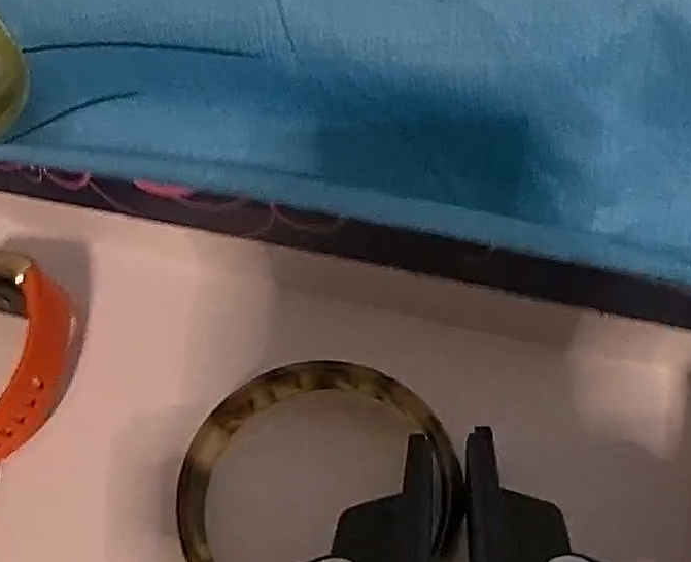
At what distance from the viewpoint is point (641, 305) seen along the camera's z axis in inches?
4.72

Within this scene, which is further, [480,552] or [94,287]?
[94,287]

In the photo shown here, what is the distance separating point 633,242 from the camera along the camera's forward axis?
0.623 ft

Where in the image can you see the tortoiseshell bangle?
(275, 397)

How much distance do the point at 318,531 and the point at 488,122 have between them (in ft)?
0.422

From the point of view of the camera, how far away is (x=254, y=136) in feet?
0.735

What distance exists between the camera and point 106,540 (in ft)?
0.438

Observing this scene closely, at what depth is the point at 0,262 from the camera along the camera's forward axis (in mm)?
153

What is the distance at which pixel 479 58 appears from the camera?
17.6cm

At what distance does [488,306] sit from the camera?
0.138 meters

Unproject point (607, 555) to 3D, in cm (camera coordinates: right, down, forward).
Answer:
(5.2, 5.7, 11.3)

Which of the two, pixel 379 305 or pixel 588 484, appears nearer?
pixel 588 484

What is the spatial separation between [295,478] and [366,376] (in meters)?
0.028

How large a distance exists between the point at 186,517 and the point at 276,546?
2.1 centimetres

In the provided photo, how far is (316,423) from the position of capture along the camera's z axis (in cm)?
13.9

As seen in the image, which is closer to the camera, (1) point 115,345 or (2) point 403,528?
(2) point 403,528

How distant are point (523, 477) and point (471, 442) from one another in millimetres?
24

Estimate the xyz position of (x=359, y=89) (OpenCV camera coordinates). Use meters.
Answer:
(0.004, -0.061, 0.196)
